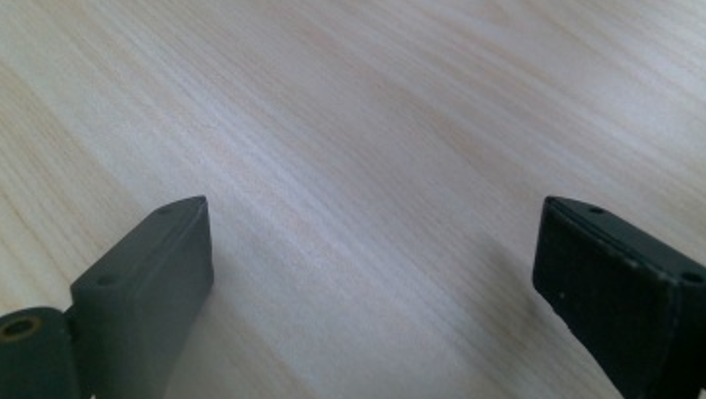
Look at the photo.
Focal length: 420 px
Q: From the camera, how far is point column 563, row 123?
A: 13.6 cm
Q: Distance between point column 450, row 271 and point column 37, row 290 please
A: 10.3 cm
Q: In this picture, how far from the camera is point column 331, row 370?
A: 10.0 cm
